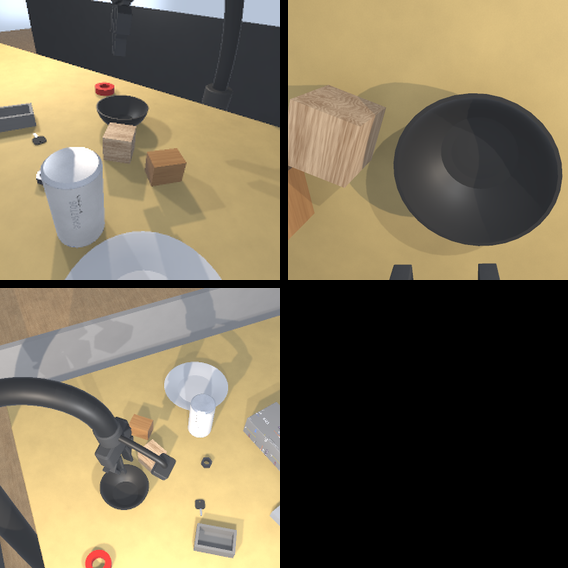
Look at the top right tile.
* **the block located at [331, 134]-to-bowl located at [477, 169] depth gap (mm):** 38
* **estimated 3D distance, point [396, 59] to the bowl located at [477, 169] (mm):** 116
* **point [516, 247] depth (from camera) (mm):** 306
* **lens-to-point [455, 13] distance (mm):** 246
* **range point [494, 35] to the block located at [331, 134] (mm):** 142
